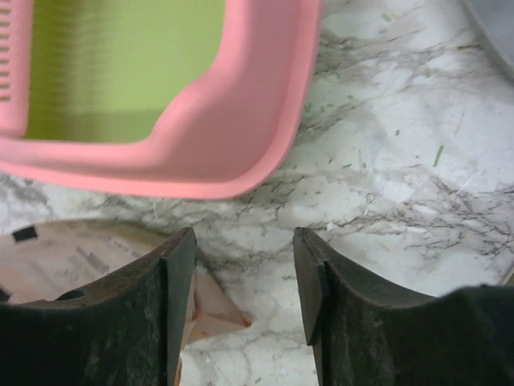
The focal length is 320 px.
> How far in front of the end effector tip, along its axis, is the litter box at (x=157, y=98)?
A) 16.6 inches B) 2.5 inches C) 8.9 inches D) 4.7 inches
C
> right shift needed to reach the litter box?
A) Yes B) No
B
